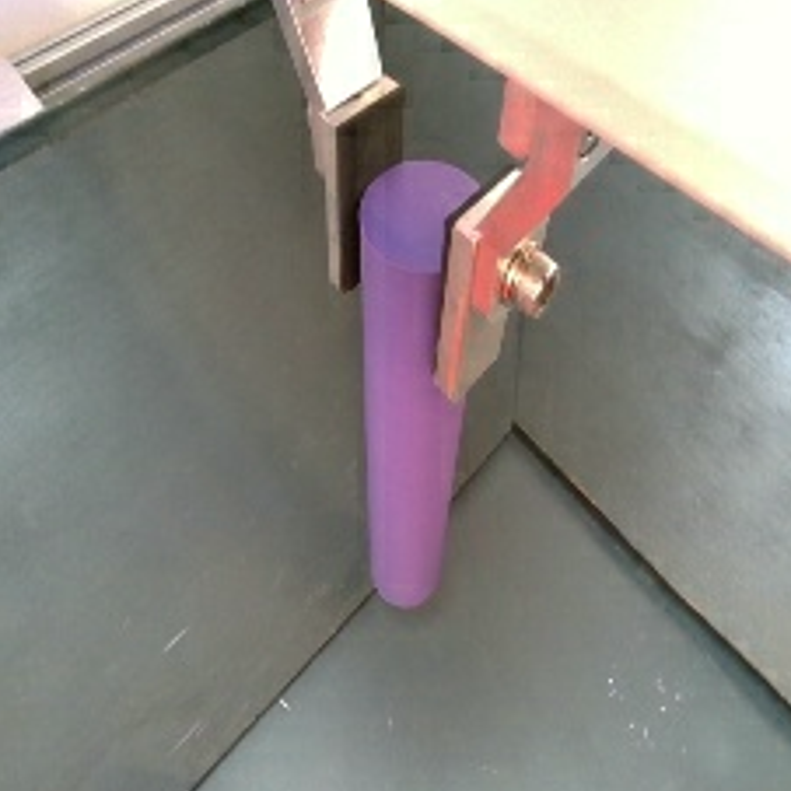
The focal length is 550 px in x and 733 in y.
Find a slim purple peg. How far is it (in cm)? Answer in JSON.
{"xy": [411, 428], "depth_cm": 17.3}
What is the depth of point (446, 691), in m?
0.277
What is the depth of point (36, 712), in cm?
21.9
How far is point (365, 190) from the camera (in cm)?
14.7
